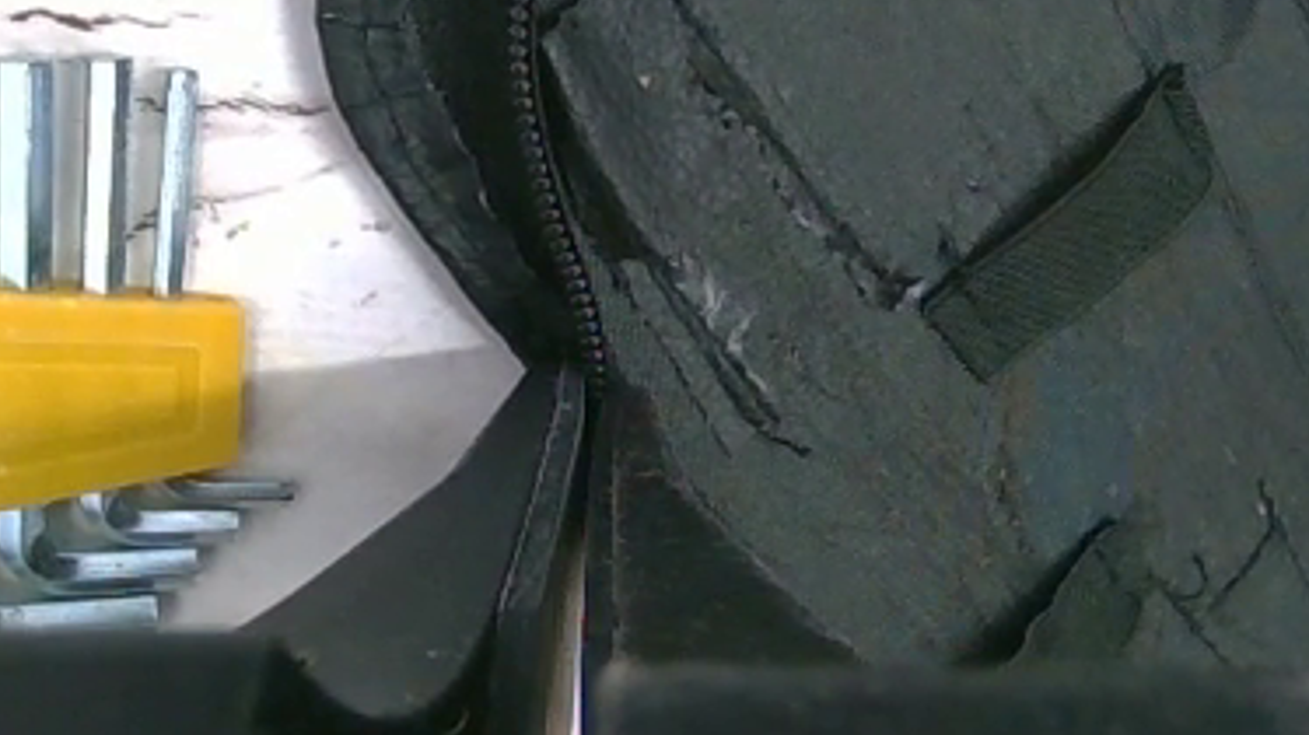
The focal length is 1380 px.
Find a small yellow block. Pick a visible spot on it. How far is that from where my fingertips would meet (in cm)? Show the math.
Where the fingertips would meet: at (580, 421), depth ≈ 14.9 cm
Small yellow block: at (12, 397), depth ≈ 12.5 cm
Forward = object depth - fingertip depth = 12.5 - 14.9 = -2.4 cm
Right of the fingertips ≈ -5.1 cm
Down from the fingertips ≈ -0.5 cm
Distance = √(forward² + right² + down²) = √((-2.4)² + (-5.1)² + (-0.5)²) = 5.7 cm
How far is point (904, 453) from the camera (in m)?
0.171
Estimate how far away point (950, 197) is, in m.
0.165
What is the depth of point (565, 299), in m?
0.147
